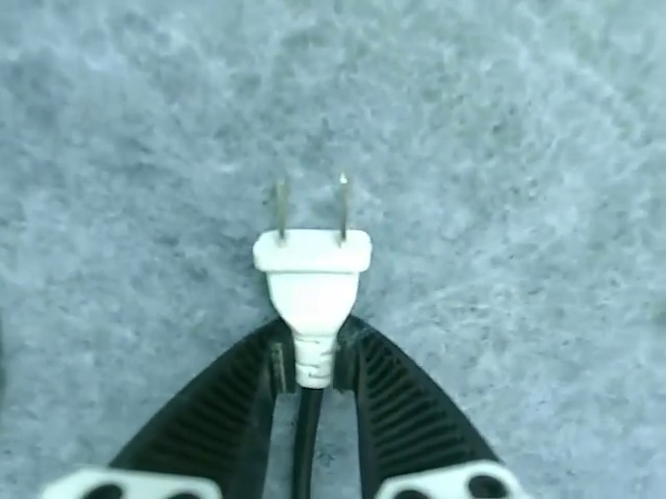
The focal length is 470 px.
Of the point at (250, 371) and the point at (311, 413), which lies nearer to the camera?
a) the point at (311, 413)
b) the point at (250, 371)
b

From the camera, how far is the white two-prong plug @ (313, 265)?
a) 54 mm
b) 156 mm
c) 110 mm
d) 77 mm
c

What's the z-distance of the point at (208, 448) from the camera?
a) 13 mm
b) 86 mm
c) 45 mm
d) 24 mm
b

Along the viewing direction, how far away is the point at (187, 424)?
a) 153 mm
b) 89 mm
b

